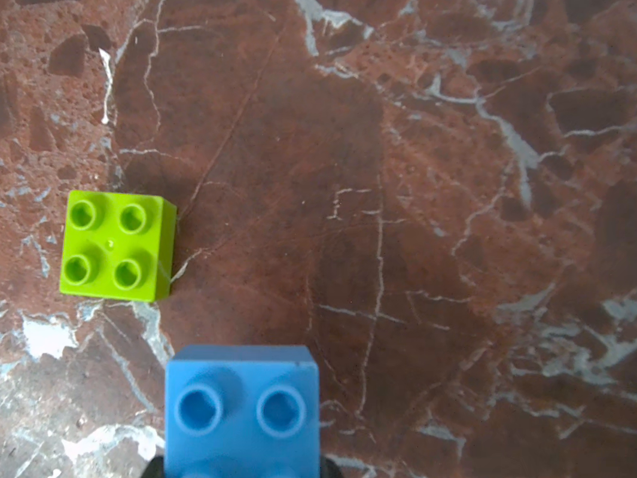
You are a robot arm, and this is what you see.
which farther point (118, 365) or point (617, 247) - Point (617, 247).
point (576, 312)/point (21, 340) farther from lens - Point (576, 312).
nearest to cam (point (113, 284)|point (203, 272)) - Point (113, 284).
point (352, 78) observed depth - 152 millimeters.
